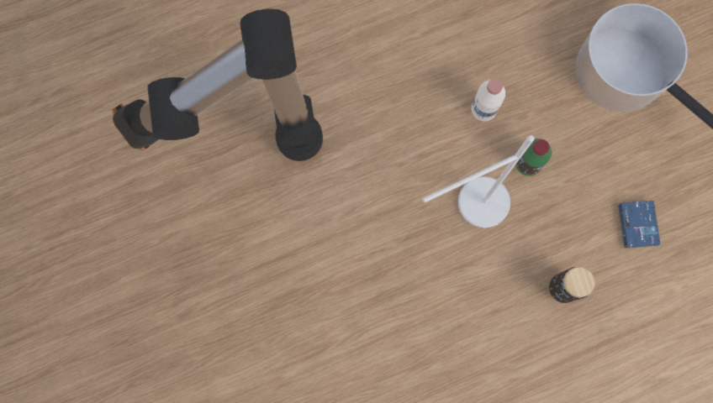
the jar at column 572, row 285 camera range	1.52 metres
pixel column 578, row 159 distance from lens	1.70 metres
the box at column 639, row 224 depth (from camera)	1.65 metres
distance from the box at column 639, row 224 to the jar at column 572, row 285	0.24 metres
